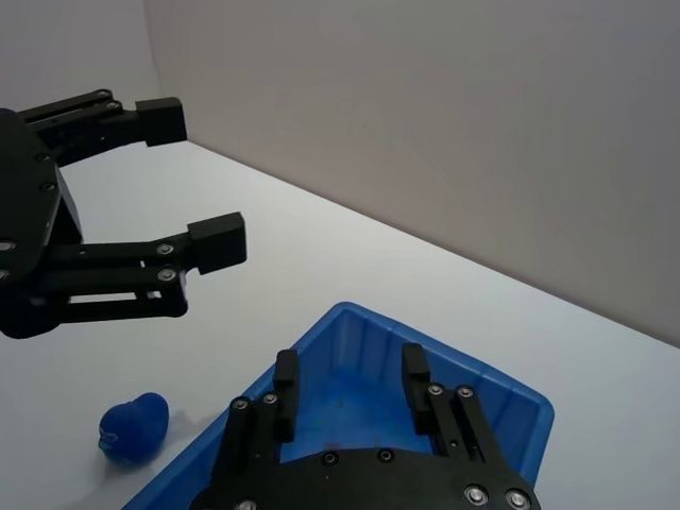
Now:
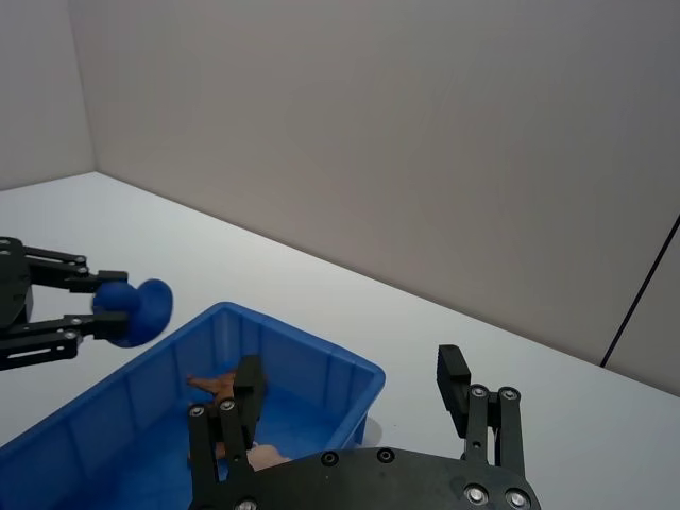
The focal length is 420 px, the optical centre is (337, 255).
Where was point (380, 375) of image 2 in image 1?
[547, 408]
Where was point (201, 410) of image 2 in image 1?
on the gripper
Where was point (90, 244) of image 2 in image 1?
[171, 218]
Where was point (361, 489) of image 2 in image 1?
on the gripper
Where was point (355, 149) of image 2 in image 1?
[476, 115]
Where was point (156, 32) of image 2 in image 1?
out of view
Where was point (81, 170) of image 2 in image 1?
hidden
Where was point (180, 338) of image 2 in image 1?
[304, 350]
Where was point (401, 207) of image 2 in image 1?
[527, 185]
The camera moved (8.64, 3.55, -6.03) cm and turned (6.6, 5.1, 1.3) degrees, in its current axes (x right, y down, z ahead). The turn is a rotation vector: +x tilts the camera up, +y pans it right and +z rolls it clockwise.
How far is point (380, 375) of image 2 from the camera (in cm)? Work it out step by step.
Same point in image 1: (547, 408)
Lens distortion: small
With the camera's turn undone = (547, 408) rotated by (-6.6, -5.1, -1.3) degrees = (515, 453)
Disparity in x = 515 − 380 = 135 px
Pixels from centre = 515 − 337 = 178 px
Depth = (focal length × move right − pixels from centre × move ahead) / disparity = (420 × 8.64 − 178 × (-6.03)) / 135 = (3628.8 − (-1073.34)) / 135 = 4702.14 / 135 = 34.8 cm
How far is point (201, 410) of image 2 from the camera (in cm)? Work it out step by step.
Same point in image 1: it moves with the camera, so can't triangulate
Estimated depth ≈ 14.4 cm
